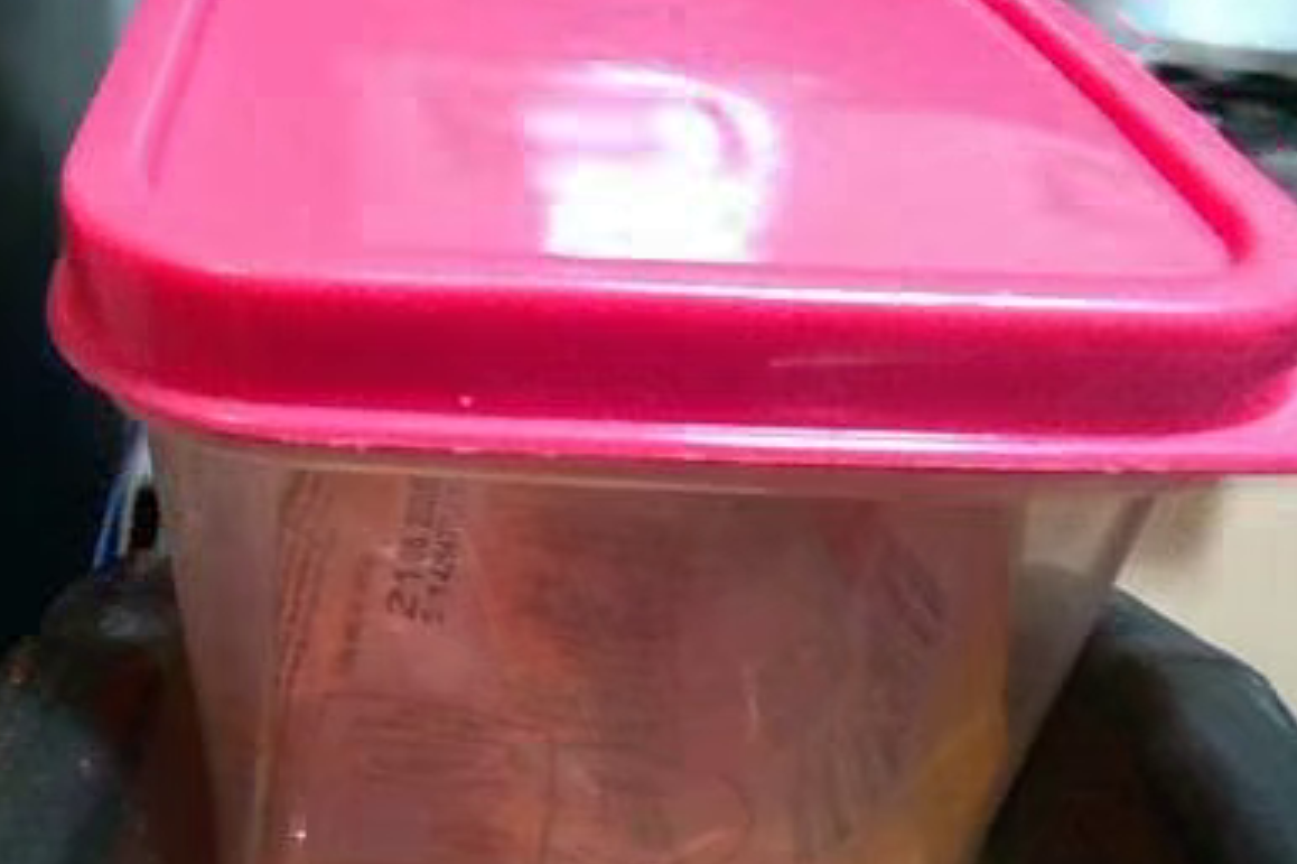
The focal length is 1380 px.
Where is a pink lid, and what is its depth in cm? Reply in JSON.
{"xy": [505, 146], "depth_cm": 7.3}
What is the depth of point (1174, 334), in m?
0.061
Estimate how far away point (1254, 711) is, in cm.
7.2
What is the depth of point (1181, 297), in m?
0.061
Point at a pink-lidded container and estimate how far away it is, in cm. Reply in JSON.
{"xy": [666, 321], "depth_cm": 6.0}
